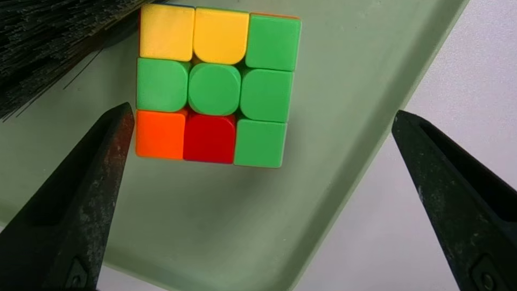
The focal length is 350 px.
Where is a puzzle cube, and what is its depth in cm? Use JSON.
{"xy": [216, 84], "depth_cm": 12.3}
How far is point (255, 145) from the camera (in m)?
0.13
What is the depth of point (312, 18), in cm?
17.1
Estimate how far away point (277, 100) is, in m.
0.12
